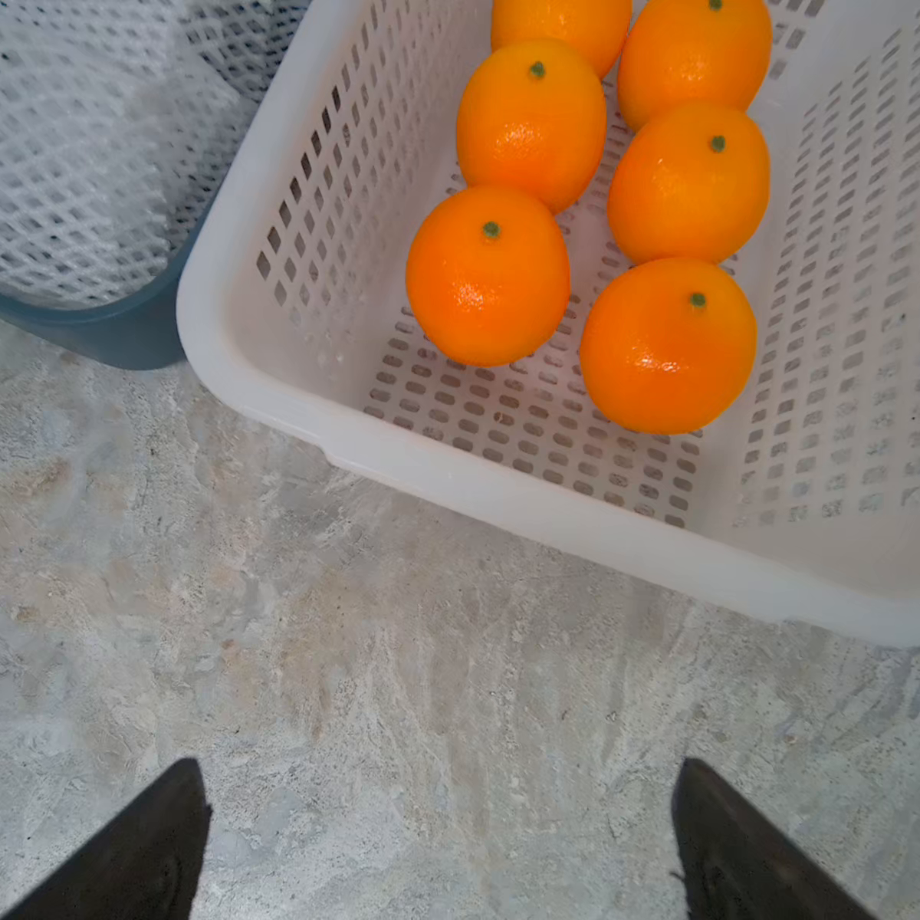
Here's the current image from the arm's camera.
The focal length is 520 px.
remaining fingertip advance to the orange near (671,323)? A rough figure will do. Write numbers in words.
one hundred sixty-three millimetres

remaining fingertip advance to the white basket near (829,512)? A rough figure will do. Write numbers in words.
one hundred nineteen millimetres

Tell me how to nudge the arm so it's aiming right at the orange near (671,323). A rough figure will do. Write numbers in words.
right by one hundred millimetres, up by forty-eight millimetres

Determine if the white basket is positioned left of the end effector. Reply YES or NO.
NO

